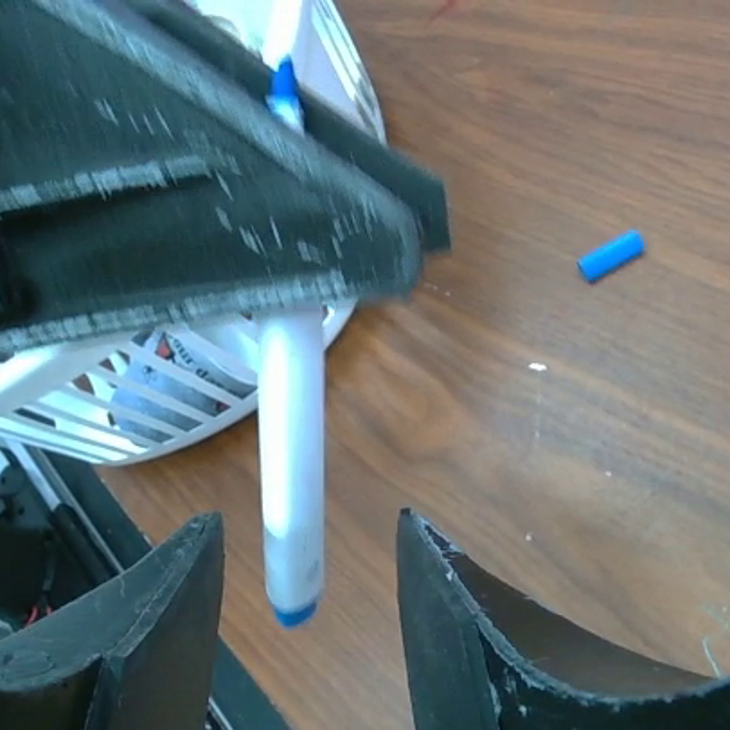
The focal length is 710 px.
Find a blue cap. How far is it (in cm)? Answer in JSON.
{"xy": [596, 265], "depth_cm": 35.5}
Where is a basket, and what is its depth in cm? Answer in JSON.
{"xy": [124, 400], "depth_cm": 40.6}
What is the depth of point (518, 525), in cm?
34.2
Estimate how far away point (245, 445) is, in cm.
44.9
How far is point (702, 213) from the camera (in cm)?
34.2
